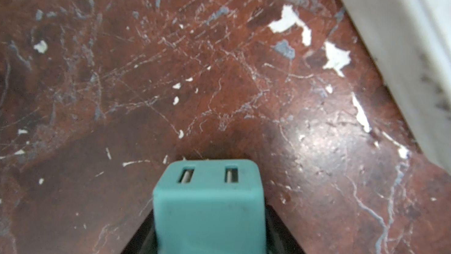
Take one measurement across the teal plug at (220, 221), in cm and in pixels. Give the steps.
True size ≈ 3.9 cm
Endpoints: (154, 224), (264, 220)
Size in pixels = √((264 - 154)² + (224 - 220)²) = 110 px
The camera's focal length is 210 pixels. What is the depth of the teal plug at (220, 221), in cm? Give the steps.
Distance from the camera = focal length · true size / size in pixels = 210 · 3.9 / 110 = 7.4 cm
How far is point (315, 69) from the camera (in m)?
0.08
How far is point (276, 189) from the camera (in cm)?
9.4
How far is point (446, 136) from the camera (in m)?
0.06
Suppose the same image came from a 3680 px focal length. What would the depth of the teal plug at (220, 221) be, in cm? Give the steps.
Distance from the camera = focal length · true size / size in pixels = 3680 · 3.9 / 110 = 130.5 cm
